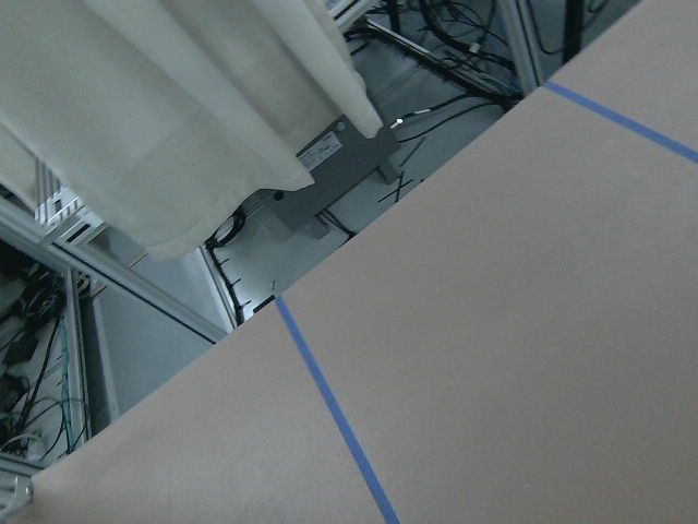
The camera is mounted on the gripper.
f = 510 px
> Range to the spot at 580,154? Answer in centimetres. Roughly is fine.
Around 50 cm.
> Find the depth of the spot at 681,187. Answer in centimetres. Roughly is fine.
Around 44 cm.
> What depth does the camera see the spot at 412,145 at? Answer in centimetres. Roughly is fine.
Around 174 cm.
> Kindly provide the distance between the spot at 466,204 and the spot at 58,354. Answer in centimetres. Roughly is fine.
Around 200 cm.
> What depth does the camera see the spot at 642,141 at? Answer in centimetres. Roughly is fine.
Around 48 cm.
